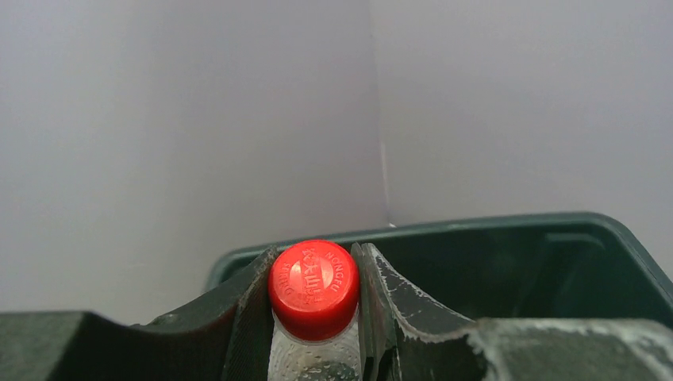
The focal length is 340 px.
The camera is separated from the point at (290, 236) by 51 cm.
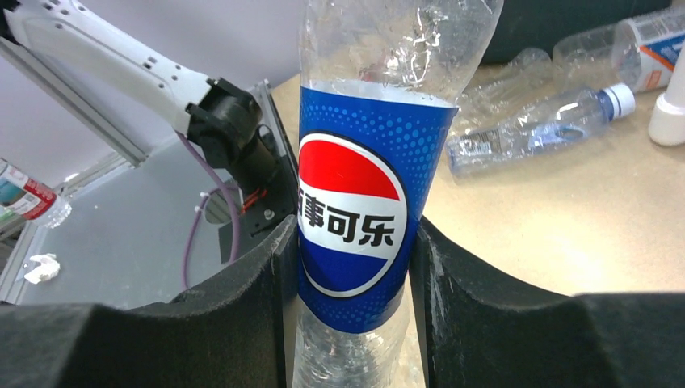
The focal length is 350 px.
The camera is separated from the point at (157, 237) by 53 cm.
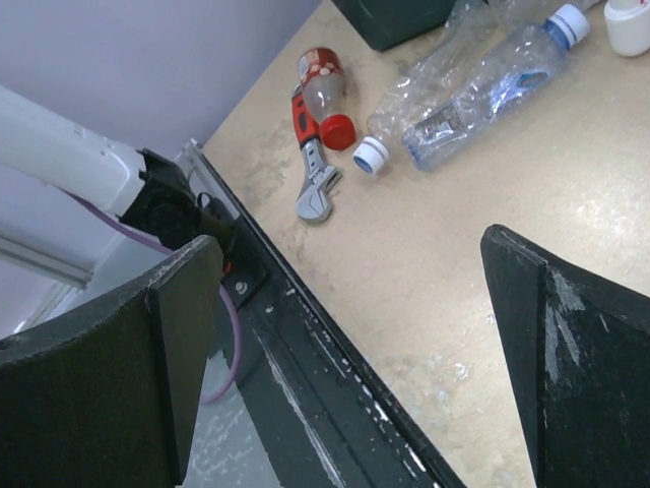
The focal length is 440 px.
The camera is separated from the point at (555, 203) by 35 cm.
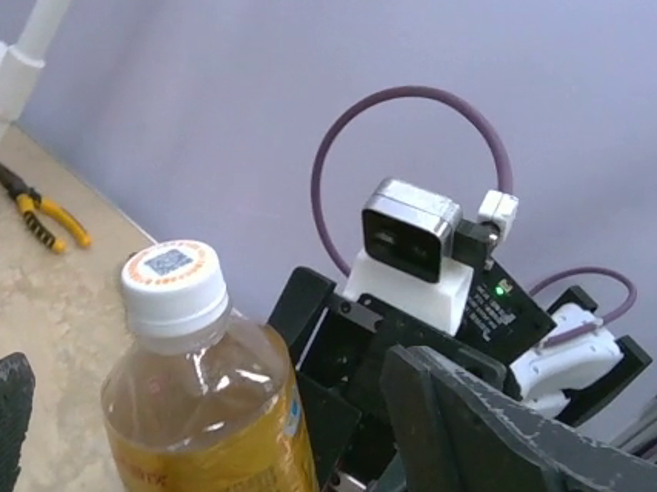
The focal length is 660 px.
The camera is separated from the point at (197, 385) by 19 cm.
